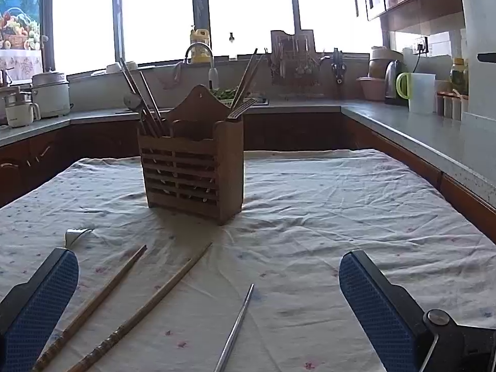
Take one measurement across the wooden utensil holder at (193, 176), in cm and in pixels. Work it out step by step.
Real size ≈ 15.4 cm
Edge pixels: (143, 174), (243, 171)
Apparent size = √((243 - 143)² + (174 - 171)²) = 100 px
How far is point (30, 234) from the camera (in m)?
0.398
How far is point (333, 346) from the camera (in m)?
0.192
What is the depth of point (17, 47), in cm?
194.6
